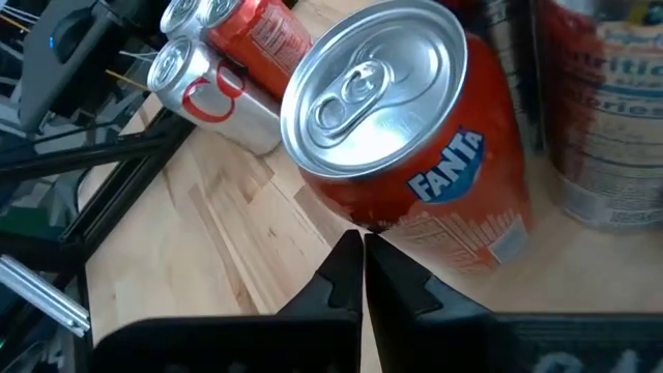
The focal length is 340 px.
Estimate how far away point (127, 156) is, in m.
0.44
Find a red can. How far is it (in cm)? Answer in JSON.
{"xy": [399, 128], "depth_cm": 8.0}
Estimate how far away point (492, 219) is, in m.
0.11
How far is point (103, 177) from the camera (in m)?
0.55
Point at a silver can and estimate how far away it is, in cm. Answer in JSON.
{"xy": [201, 87], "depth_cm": 27.0}
